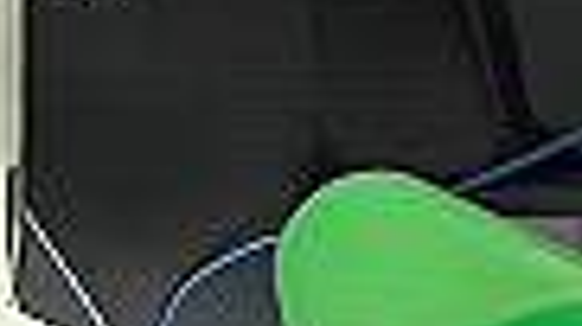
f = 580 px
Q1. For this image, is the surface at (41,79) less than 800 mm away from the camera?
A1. yes

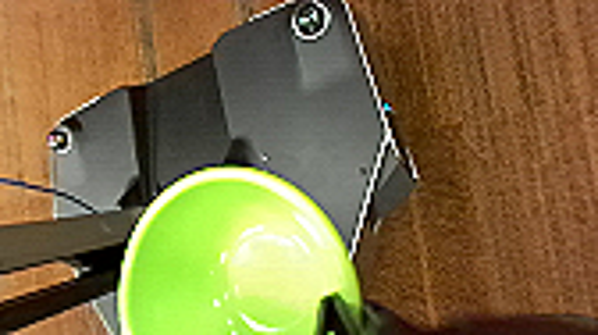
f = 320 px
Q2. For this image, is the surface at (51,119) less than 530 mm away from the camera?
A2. no

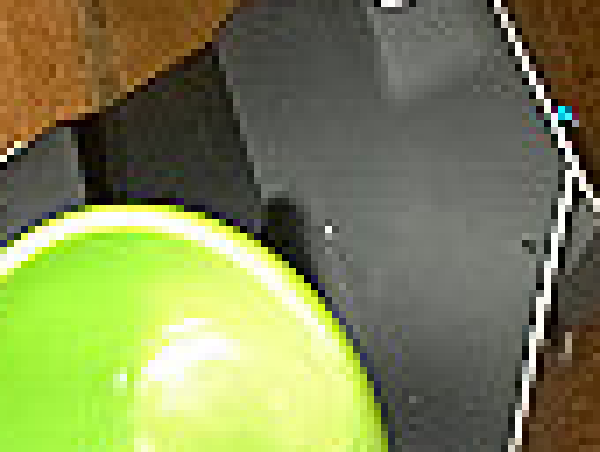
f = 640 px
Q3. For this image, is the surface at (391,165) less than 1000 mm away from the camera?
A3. yes

